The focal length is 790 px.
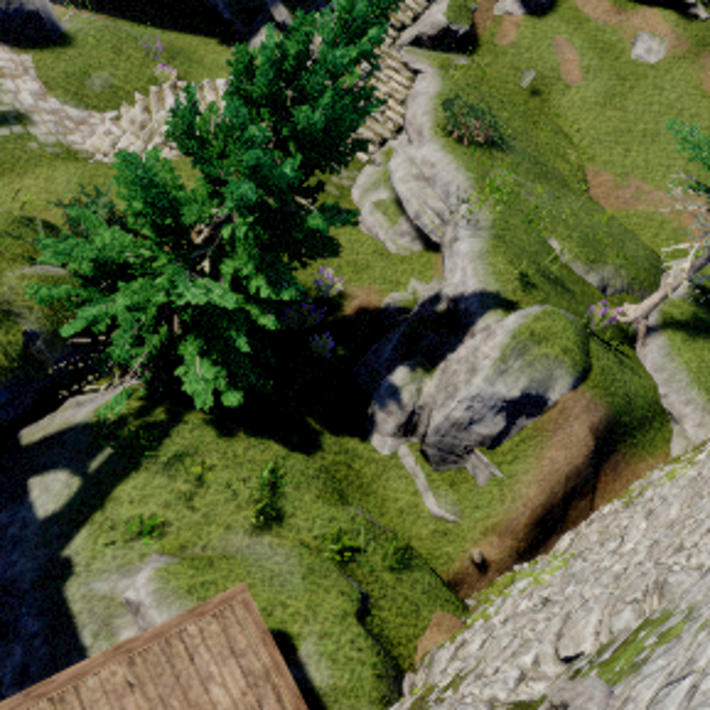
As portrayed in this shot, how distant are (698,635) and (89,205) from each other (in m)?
13.0

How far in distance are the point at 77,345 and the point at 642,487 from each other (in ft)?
31.8

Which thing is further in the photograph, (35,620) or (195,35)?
(195,35)

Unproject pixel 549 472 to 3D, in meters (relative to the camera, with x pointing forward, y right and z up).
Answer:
(12.67, 3.16, -1.81)

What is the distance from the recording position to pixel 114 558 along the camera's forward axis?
11.9 metres

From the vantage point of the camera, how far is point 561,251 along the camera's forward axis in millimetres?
14705

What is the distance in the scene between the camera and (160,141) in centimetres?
1826

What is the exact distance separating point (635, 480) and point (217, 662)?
299 inches

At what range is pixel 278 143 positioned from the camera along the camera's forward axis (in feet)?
36.9

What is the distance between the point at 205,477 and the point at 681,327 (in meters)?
9.71

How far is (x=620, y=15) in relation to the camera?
76.1 feet

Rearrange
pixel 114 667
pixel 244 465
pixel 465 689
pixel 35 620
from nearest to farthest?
pixel 114 667 → pixel 465 689 → pixel 35 620 → pixel 244 465

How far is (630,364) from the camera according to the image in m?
14.2

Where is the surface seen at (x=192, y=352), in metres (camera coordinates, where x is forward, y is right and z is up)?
(12.81, -2.43, 0.15)

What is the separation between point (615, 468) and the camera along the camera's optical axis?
13.2 metres

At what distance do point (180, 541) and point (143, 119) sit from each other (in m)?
11.1

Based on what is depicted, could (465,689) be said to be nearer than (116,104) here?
Yes

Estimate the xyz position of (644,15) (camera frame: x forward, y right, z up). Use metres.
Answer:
(23.01, 9.34, 10.93)

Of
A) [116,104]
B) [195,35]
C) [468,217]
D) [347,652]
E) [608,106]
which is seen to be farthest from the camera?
[195,35]

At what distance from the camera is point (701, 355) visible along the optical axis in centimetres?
1488

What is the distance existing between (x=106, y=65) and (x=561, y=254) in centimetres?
1230

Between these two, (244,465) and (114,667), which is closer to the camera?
(114,667)

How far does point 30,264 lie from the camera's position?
14216mm
